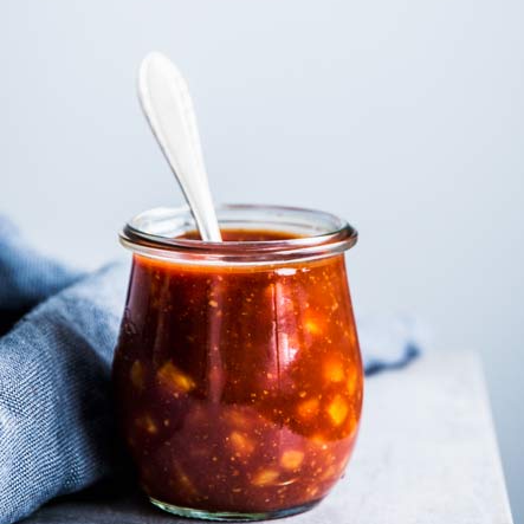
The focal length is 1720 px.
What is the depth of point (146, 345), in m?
0.485
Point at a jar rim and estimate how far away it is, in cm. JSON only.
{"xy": [241, 251], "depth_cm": 47.4}
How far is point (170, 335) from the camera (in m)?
0.480
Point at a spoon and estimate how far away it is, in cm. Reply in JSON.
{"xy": [176, 135], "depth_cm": 48.6}
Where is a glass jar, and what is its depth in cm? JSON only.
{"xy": [239, 361], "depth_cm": 47.6}
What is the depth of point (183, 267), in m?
0.481
